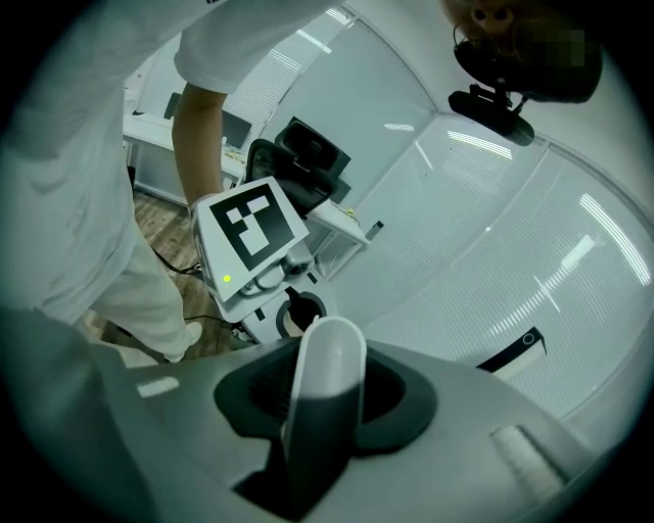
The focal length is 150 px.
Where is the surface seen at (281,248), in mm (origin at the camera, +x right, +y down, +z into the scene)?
(-38, -12, 127)

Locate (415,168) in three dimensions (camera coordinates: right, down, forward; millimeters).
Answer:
(853, -909, 1233)

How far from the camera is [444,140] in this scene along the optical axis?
3.339 ft

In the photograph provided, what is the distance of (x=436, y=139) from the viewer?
107.8 centimetres

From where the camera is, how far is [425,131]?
1199mm

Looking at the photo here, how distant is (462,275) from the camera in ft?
2.533

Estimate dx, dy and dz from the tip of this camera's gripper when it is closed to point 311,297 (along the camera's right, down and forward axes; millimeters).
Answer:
(-10, -14, 61)

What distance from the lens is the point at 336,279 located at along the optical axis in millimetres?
1687

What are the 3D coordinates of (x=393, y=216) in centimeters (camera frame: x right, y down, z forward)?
(61.2, -42.4, 131.2)

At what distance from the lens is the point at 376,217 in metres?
1.478

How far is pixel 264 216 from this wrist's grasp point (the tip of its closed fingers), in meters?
0.100

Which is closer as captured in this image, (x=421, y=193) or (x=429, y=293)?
(x=429, y=293)

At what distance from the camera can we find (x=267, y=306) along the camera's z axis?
13.7cm

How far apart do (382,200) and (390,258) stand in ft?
2.137

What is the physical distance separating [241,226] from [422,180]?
5.105ft

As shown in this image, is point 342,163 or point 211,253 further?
point 342,163

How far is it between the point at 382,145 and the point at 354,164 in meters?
0.372

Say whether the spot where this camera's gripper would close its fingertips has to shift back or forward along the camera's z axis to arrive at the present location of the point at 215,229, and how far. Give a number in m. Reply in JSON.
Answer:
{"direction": "back", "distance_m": 0.019}

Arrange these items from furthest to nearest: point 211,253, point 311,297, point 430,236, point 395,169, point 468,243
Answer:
point 395,169 → point 430,236 → point 468,243 → point 311,297 → point 211,253

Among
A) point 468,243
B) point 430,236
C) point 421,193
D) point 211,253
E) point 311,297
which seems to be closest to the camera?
point 211,253

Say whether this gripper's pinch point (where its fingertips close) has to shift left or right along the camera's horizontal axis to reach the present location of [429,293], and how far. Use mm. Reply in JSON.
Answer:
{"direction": "right", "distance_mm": 691}

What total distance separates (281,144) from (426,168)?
1.270m

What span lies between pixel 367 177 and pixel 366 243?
30.57 inches

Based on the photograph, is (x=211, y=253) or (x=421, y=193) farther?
(x=421, y=193)

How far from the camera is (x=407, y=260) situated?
3.631 ft

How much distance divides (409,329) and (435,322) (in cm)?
18.9

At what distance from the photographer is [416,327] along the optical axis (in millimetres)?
908
